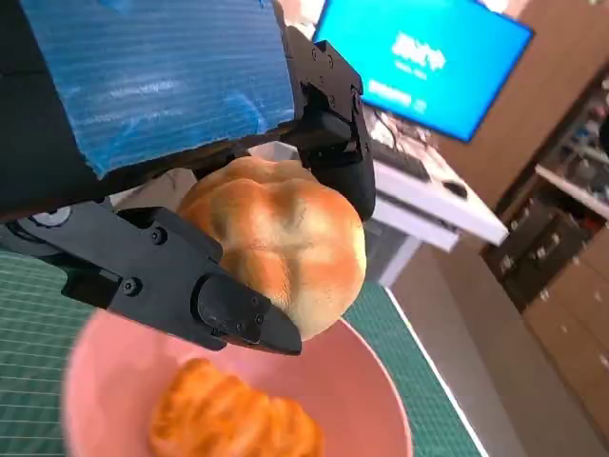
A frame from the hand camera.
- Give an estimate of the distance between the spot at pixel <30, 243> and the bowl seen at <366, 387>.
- Around 9.7 inches.
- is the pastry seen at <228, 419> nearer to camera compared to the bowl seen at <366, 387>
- Yes.
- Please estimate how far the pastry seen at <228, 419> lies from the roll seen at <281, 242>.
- Around 5.6 inches.
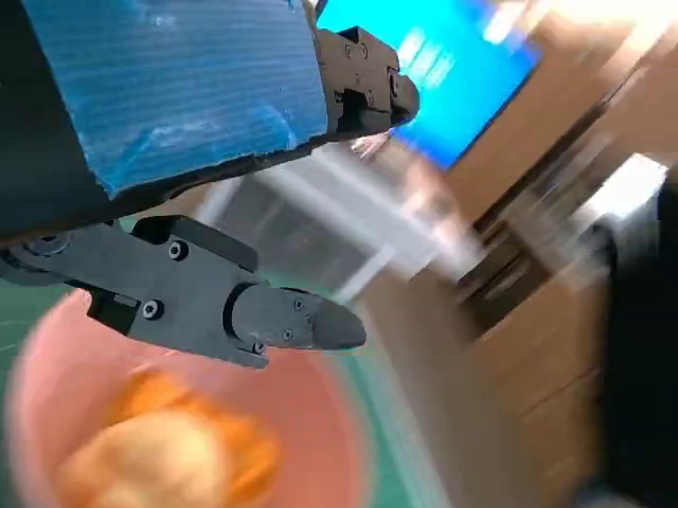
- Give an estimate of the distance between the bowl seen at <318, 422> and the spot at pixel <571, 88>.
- Around 147.7 inches.
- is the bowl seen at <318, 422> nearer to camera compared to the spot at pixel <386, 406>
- Yes.
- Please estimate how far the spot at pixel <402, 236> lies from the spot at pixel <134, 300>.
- Around 42.4 inches.
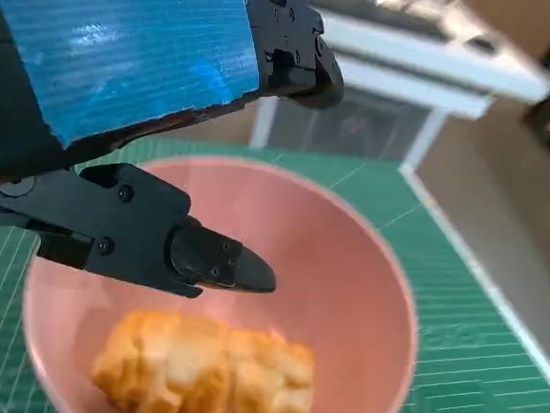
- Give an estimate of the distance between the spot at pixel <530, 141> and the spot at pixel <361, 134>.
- Around 88.6 inches.
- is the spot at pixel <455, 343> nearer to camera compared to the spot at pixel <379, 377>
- No.
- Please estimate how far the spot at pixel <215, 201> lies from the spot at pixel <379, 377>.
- Around 6.0 inches.
